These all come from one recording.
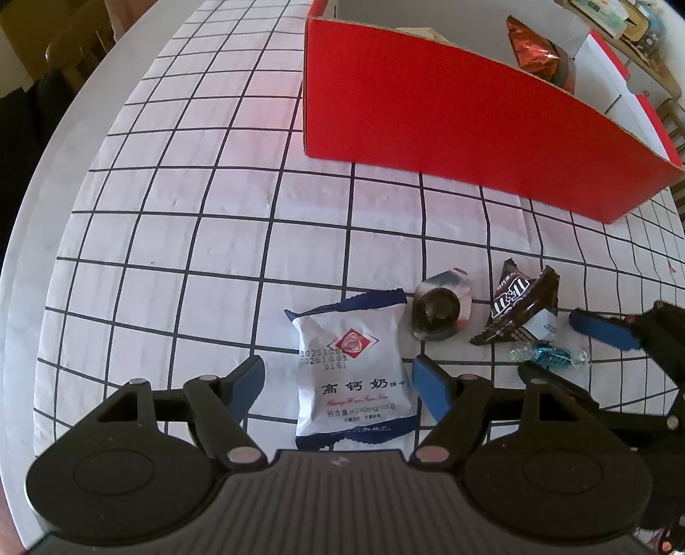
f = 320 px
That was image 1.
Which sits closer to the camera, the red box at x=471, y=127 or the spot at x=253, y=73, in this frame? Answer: The red box at x=471, y=127 is closest.
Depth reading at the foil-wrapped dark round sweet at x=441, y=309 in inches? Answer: 6.6 inches.
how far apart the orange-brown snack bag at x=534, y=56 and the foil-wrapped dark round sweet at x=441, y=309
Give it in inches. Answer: That's roughly 8.5 inches.
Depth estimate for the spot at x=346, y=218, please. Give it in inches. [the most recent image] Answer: Its depth is about 7.5 inches.
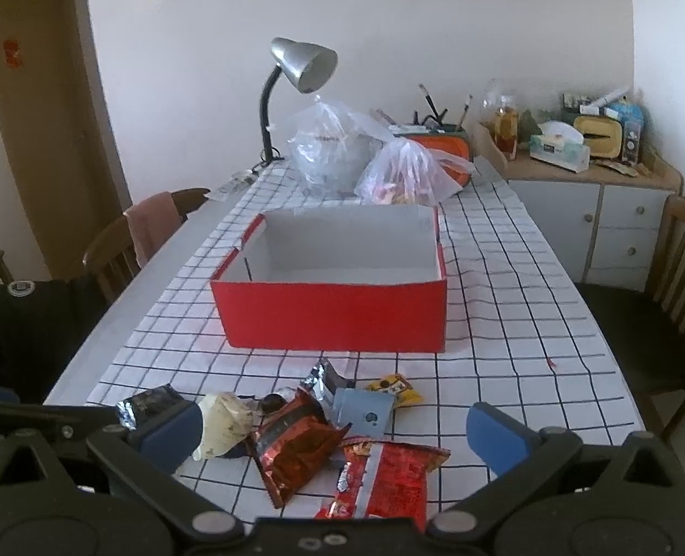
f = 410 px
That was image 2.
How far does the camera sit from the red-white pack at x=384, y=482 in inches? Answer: Maybe 11.7 inches.
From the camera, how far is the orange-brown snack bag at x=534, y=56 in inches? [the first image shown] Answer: Its depth is about 6.5 inches.
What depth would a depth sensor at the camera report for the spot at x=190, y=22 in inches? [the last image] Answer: The depth is 42.1 inches.
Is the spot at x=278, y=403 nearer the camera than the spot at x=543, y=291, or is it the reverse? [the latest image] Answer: Should be the spot at x=278, y=403.
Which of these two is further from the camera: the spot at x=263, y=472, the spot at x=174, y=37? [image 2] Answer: It would be the spot at x=174, y=37.
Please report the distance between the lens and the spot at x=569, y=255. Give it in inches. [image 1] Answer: 7.8 inches or so.
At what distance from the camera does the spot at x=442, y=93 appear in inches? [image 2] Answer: Depth: 45.3 inches.
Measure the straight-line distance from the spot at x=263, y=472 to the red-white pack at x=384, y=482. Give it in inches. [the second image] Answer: My estimate is 4.5 inches.
